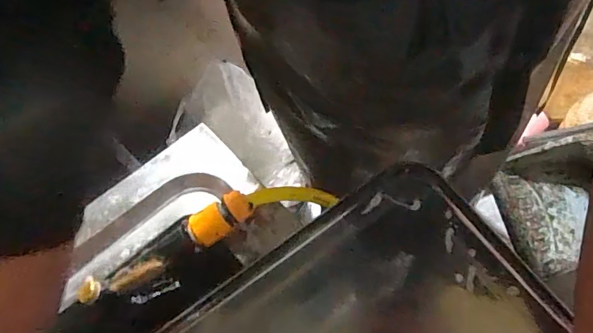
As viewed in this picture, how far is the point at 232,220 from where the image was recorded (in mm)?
460

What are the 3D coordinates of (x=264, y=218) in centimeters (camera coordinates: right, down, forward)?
(-3.0, 5.1, 47.5)

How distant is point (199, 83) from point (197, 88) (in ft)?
0.04

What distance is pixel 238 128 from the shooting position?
3.374ft

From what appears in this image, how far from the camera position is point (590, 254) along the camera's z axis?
0.31m

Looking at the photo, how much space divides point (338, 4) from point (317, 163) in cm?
48.8

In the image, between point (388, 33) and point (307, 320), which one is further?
point (307, 320)

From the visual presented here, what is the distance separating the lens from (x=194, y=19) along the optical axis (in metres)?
1.06

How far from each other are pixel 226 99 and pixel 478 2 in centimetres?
79.7

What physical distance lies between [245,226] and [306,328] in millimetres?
389

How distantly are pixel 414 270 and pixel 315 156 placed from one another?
10.75 inches

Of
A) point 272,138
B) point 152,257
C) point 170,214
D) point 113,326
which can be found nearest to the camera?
point 152,257

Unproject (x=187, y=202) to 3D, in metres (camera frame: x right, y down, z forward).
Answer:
(-0.112, 0.037, 0.509)

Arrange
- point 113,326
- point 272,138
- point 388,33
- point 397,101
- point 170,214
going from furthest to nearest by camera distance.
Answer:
point 272,138 → point 113,326 → point 170,214 → point 397,101 → point 388,33

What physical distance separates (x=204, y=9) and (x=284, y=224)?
752 mm

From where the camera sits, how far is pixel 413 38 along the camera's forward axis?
0.31 meters

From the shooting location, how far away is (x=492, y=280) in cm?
35.6

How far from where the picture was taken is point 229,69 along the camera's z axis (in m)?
1.05

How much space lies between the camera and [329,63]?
1.223ft

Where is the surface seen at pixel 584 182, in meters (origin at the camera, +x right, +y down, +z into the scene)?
(0.634, 0.034, 0.945)

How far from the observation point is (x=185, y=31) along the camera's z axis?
104.9cm

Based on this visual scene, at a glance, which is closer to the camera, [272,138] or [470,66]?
[470,66]

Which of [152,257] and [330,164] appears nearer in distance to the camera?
[152,257]
